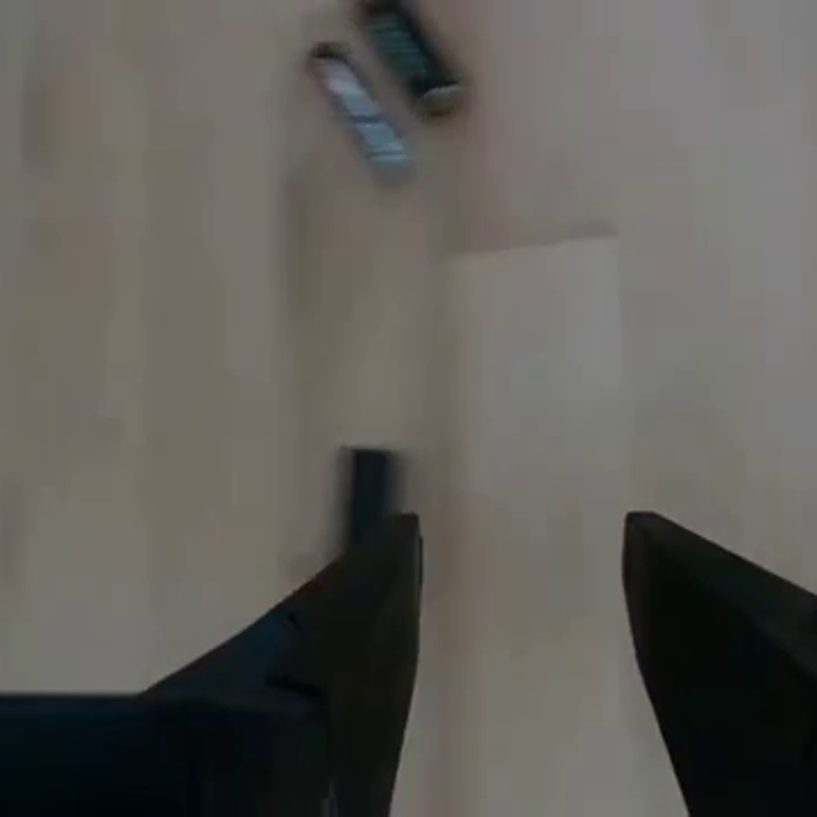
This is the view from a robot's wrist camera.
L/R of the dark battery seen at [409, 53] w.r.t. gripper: left
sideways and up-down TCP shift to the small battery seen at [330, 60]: 42 mm left, 75 mm up
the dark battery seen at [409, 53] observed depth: 191 mm
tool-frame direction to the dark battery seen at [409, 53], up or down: up
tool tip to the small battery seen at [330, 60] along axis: 128 mm
